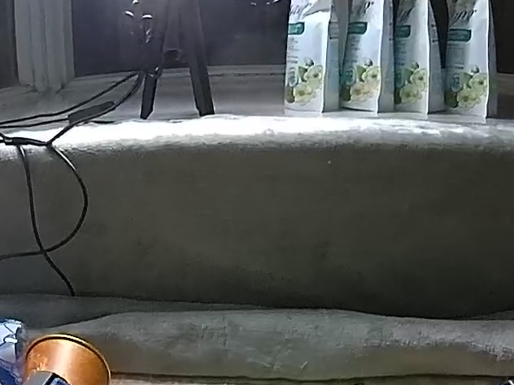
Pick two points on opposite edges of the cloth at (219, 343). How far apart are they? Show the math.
Real size ≈ 5.6 cm
Edges: (219, 308), (219, 376)
Size in the image = 376 - 308 = 68 px
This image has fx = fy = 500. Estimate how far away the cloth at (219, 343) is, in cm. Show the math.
Distance = focal length · real size / size in the image = 500 · 5.6 / 68 = 41.2 cm
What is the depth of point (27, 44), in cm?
100.7
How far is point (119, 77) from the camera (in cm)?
112.8
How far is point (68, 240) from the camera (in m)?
0.419
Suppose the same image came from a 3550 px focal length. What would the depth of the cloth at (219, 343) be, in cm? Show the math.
Distance = focal length · real size / size in the image = 3550 · 5.6 / 68 = 292.4 cm
